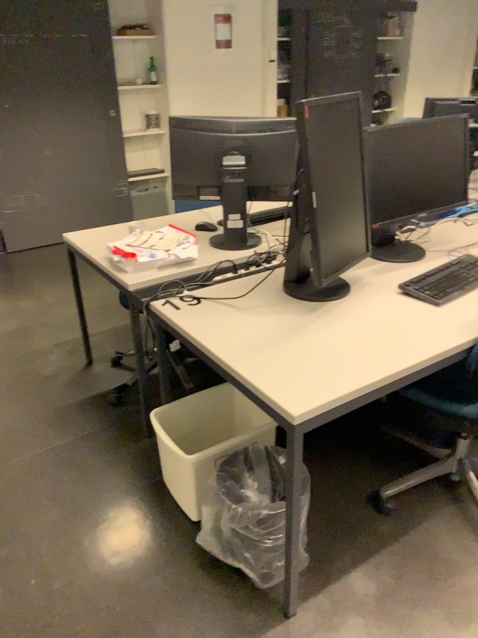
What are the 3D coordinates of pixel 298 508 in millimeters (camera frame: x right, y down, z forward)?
(186, 602, 1616)

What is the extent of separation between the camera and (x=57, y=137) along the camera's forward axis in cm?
447

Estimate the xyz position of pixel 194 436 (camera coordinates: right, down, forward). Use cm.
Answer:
(-17, 48, 202)

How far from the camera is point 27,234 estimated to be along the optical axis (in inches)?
180

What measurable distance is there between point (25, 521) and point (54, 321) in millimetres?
1655

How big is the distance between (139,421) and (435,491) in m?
1.27

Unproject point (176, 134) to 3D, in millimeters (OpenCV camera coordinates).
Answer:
(-262, -758, 2254)

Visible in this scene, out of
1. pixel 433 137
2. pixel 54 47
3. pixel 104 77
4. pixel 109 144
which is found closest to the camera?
pixel 433 137

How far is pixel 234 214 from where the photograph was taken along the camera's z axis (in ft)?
7.54

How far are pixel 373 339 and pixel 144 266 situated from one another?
0.96 meters

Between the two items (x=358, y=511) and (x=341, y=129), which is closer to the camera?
(x=341, y=129)

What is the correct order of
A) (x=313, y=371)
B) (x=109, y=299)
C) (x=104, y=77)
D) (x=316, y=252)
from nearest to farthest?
(x=313, y=371) < (x=316, y=252) < (x=109, y=299) < (x=104, y=77)

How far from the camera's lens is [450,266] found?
2055 mm

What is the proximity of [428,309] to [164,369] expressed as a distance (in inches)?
43.8

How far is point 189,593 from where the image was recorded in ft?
5.32

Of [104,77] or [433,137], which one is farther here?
[104,77]

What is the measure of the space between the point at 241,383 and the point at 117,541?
0.85 meters

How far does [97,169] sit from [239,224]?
9.41 feet

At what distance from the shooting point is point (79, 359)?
2.93 metres

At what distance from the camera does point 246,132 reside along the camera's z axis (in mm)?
2252

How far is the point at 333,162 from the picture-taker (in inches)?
67.9

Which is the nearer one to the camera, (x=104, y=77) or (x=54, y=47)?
(x=54, y=47)

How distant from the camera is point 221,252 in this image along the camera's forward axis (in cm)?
230
